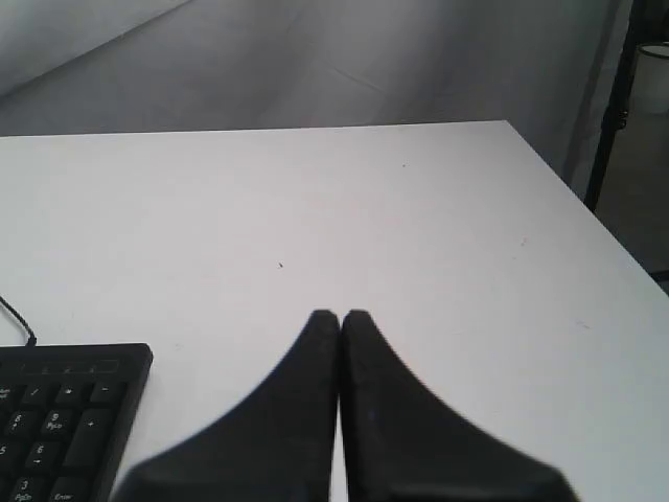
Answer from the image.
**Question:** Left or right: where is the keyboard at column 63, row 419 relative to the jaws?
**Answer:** left

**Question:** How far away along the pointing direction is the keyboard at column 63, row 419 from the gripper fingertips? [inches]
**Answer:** 4.6

